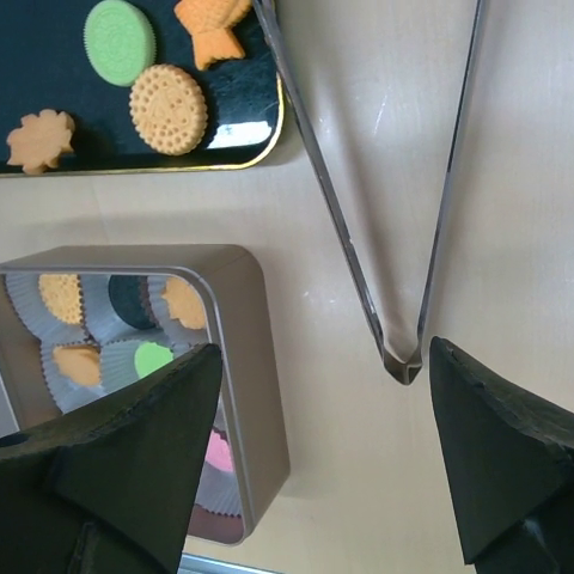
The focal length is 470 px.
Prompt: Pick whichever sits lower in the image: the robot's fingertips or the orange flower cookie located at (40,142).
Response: The robot's fingertips are lower in the image.

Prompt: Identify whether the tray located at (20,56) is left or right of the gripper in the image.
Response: I'm going with left.

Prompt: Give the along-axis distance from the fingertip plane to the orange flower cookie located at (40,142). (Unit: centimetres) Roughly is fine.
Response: Approx. 18 centimetres.

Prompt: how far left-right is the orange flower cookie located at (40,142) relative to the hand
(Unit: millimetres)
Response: Close to 180 millimetres to the left.

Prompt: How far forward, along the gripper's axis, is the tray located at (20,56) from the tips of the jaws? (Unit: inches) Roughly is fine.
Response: It's 9 inches.

